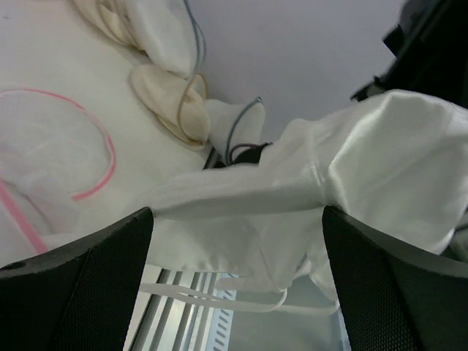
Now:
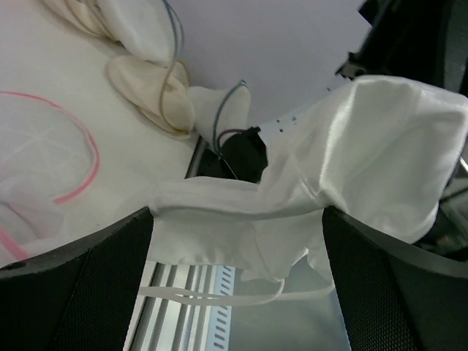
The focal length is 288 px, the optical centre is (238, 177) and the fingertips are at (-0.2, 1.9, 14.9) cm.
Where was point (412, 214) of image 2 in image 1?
[428, 233]
